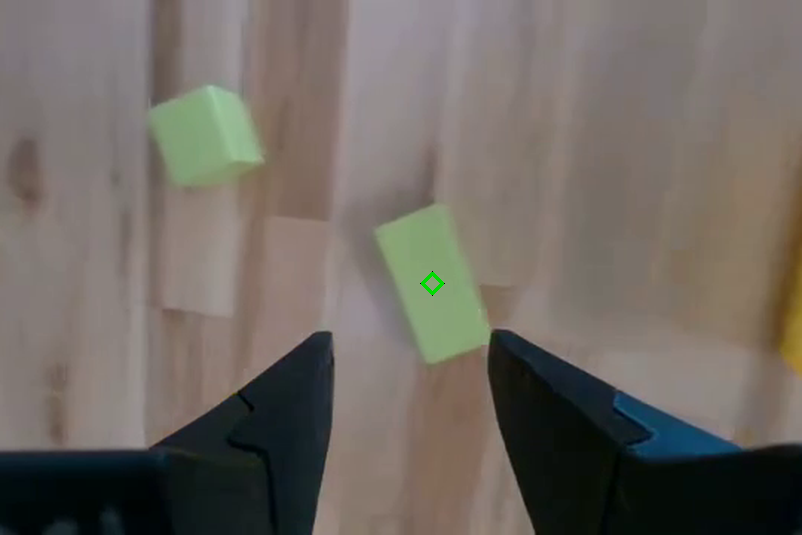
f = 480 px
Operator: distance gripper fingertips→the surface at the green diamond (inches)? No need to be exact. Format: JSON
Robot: {"answer_in": 3}
